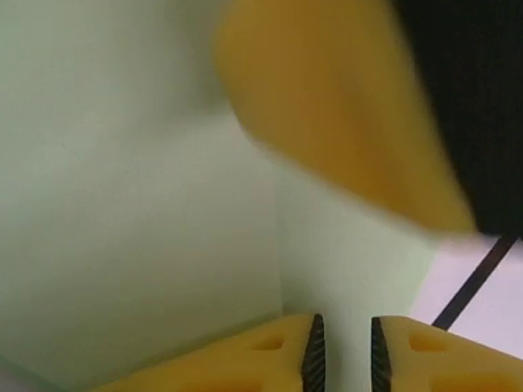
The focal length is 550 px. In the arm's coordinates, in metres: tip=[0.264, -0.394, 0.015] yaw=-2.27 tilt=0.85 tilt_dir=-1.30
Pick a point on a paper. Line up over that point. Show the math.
Paper: at (86, 217)
Spot straight below the gripper: (321, 334)
Offset right in the image ≈ -0.042 m
Offset up in the image ≈ 0.020 m
Image right, in the arm's axes = (cos(yaw), sin(yaw)) = (cos(-2.27), sin(-2.27)) = (-0.644, -0.765)
Image up, in the arm's axes = (-sin(yaw), cos(yaw)) = (0.765, -0.644)
Move = offset right · image right + offset up · image up = -0.042 · (-0.644, -0.765) + 0.020 · (0.765, -0.644) = (0.042, 0.019) m
Target = tip + move = (0.264, -0.394) + (0.042, 0.019) = (0.306, -0.375) m
Length of the move = √(0.042² + 0.019²) = 0.046 m
Lined up before the move (within 0.02 m)? 0.046 ≥ 0.02, so no
